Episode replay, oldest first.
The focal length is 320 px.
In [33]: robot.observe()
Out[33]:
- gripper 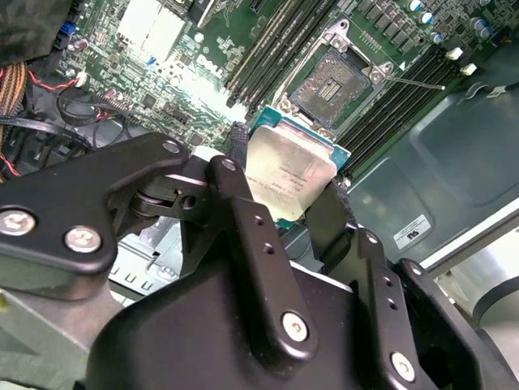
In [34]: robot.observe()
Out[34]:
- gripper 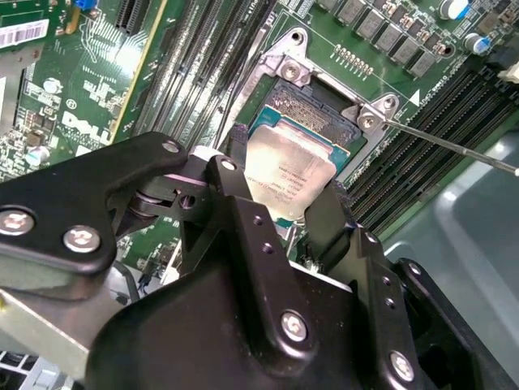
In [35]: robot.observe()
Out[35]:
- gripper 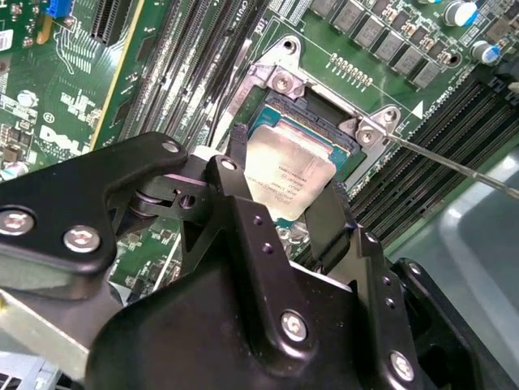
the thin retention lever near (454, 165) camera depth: 4.3 inches.
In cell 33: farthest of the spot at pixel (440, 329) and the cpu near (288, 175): The cpu near (288, 175).
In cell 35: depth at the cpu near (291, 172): 5.7 inches.
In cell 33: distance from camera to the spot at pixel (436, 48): 10.9 inches.
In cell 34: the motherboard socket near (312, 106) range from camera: 6.2 inches.
